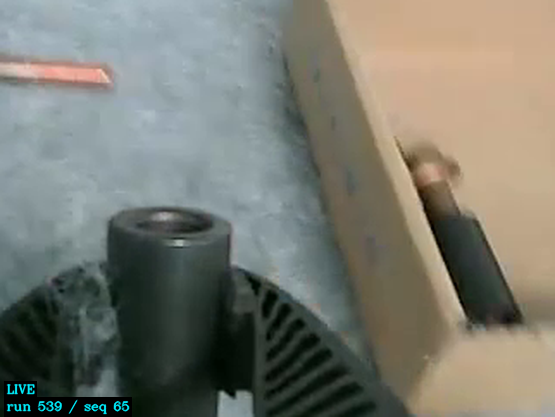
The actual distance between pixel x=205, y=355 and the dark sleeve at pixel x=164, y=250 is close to 1.8 centimetres.
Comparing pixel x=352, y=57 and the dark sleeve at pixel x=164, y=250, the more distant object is pixel x=352, y=57.
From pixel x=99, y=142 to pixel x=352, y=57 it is 9.3 centimetres.
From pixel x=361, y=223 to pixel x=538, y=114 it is 11.4 centimetres.
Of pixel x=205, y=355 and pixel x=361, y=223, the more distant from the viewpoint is pixel x=361, y=223.
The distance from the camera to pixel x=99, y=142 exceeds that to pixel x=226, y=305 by 14.6 centimetres.
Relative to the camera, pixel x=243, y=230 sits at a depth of 25.0 centimetres.
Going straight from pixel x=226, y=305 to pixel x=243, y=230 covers 13.3 centimetres.
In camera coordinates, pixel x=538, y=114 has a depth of 30.6 centimetres.
